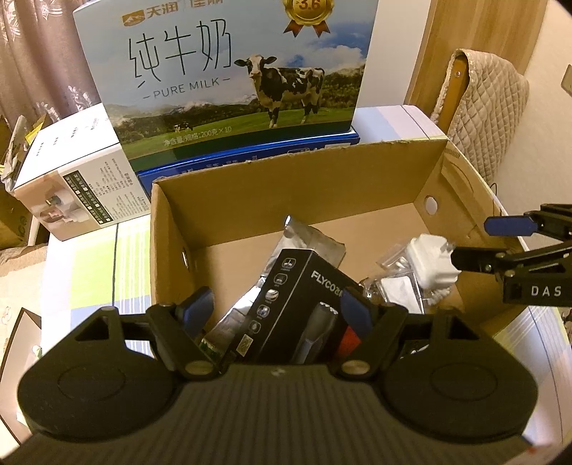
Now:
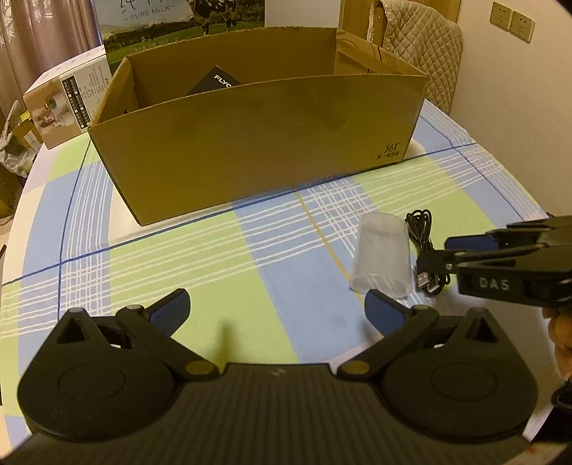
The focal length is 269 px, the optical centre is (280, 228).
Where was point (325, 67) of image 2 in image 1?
[418, 182]
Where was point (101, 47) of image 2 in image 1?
[112, 106]
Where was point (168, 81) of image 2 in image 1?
[223, 209]
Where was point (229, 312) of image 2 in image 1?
out of view
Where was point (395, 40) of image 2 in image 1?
[469, 102]
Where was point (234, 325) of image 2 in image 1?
out of view
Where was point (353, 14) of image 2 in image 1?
[431, 65]
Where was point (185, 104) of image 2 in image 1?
hidden
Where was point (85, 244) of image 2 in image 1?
hidden
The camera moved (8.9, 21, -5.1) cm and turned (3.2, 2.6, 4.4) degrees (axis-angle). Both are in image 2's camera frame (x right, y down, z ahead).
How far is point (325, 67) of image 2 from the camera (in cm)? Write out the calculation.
In image 1: (418, 182)
Lens distortion: too large to triangulate
Depth ~ 37.8 cm
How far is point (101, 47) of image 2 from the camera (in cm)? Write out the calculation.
In image 1: (112, 106)
Lens distortion: too large to triangulate
Depth ~ 32.4 cm
